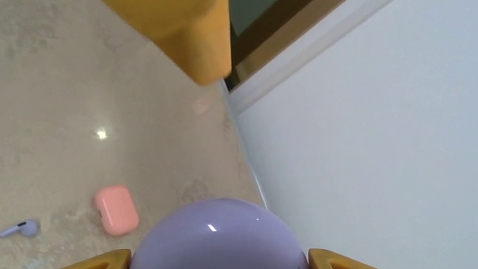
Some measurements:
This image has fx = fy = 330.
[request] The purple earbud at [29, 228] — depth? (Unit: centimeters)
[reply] 32.6 centimeters
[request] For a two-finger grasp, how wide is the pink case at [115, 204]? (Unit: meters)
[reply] 0.041 meters
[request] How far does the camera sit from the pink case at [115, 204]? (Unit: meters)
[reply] 0.391 meters
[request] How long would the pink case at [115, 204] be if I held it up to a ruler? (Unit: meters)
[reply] 0.058 meters
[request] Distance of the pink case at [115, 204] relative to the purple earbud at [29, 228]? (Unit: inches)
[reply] 3.7 inches
